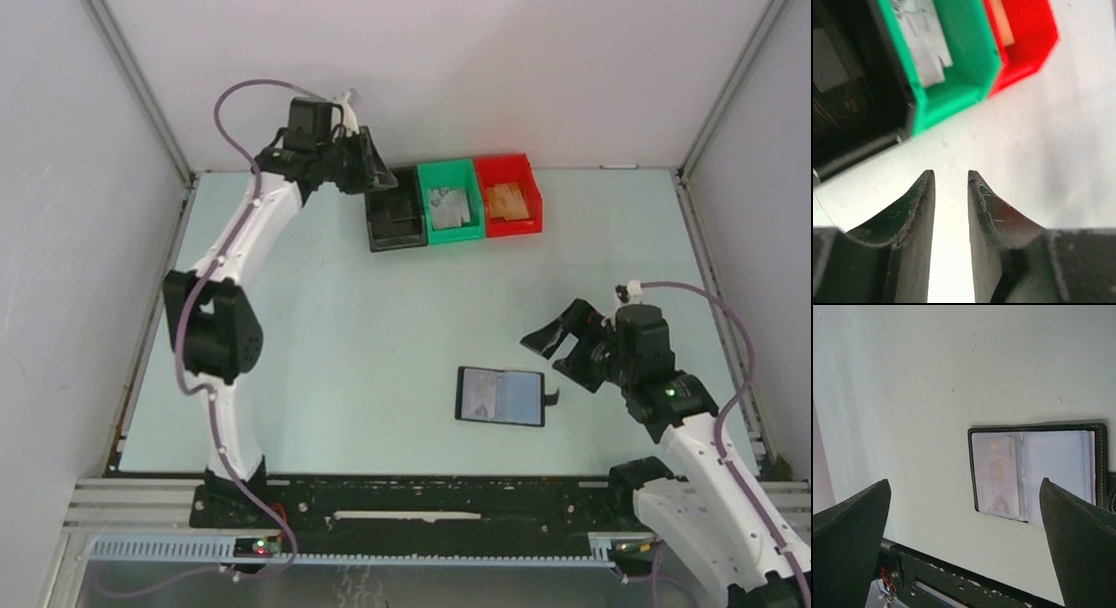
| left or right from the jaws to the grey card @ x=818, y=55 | Left. |
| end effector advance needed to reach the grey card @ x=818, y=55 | 17 cm. |
